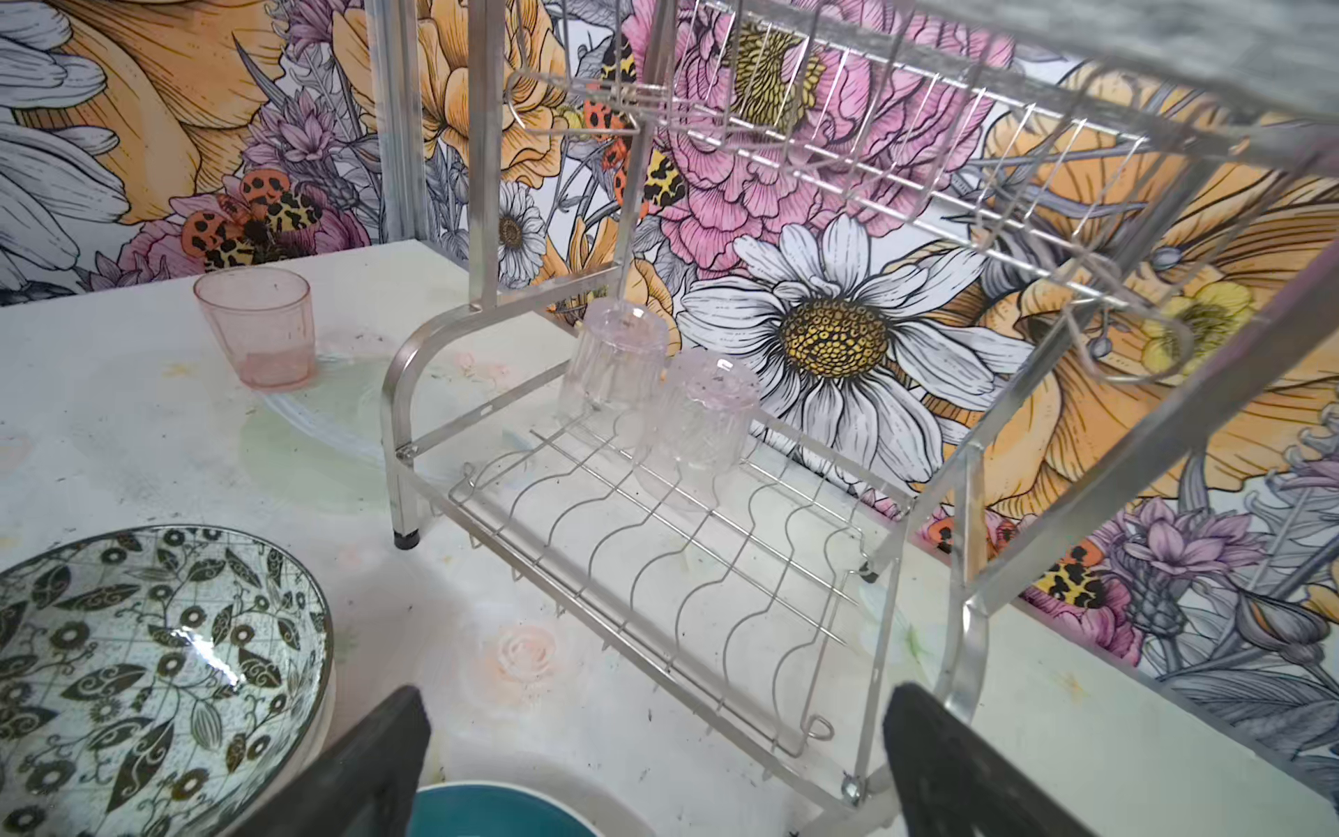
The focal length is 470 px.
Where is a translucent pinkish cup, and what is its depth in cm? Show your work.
Pixel: (258, 294)
Edge pixels: (249, 268), (262, 390)
Size in pixels = √((262 − 249)² + (390 − 268)²) = 123 px
Real size ≈ 9.9 cm
Depth = focal length × real size / size in pixels = 470 × 9.9 / 123 = 37.8 cm
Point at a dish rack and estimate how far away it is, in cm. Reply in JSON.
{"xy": [718, 591], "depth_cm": 37.5}
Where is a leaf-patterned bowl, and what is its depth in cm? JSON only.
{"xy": [164, 629], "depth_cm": 20.5}
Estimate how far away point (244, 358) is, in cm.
38.0
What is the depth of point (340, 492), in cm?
35.5
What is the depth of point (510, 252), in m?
0.669
